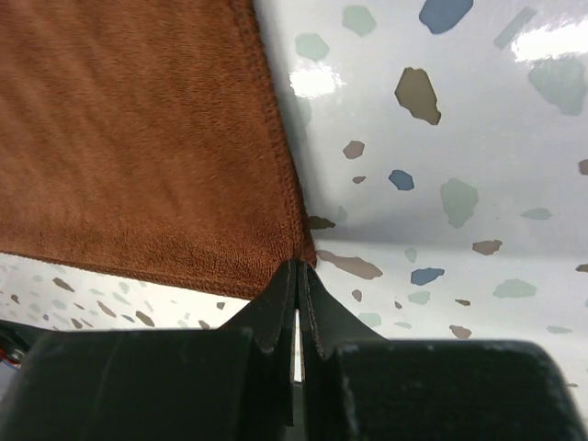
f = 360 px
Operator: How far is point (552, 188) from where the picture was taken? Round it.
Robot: 12 centimeters
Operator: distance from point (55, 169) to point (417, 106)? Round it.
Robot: 19 centimeters
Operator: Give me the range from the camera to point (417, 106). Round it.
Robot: 11 centimeters
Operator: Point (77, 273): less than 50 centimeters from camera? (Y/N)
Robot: Y
